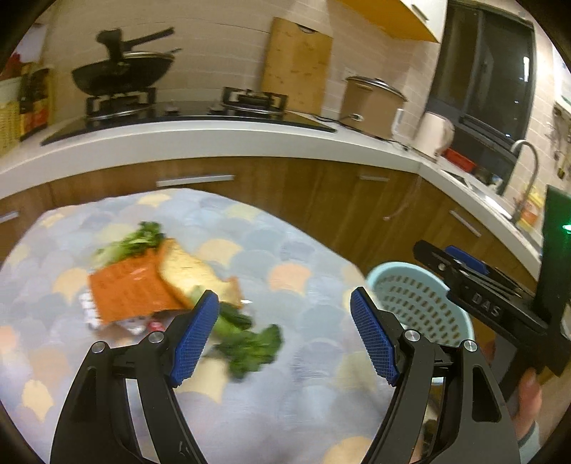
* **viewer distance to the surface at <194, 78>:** 0.640m
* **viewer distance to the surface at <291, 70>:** 0.742m
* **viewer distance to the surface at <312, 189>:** 0.526m
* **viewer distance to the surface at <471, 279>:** 0.095m
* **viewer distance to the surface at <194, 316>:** 0.087m
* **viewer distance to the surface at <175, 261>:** 0.194m
